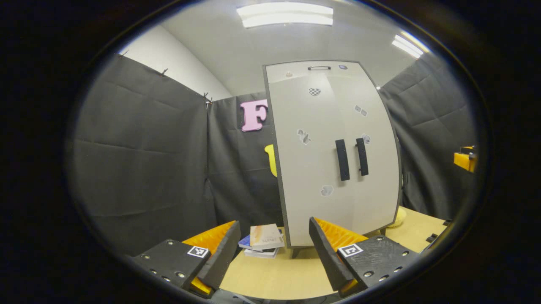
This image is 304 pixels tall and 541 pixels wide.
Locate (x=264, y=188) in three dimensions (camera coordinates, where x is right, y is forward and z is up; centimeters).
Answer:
(-4.0, 79.5, -23.7)

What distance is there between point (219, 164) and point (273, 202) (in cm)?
42.8

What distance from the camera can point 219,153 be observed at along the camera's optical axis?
2.670 ft

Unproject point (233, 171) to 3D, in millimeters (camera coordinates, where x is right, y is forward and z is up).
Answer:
(-233, 804, -122)

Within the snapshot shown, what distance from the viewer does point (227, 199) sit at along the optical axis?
0.788 m

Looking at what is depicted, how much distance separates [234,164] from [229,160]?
0.040 meters

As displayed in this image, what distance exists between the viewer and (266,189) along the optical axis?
0.794 metres

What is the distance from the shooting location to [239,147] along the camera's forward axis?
2.698 feet

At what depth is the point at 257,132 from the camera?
82.9 cm

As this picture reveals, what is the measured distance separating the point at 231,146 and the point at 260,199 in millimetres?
416

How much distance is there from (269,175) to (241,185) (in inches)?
7.48

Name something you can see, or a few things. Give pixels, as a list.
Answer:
- shoe cabinet (334, 156)

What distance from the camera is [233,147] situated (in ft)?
2.706

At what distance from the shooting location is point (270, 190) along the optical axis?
31.20 inches

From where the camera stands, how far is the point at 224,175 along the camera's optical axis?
80.1 centimetres
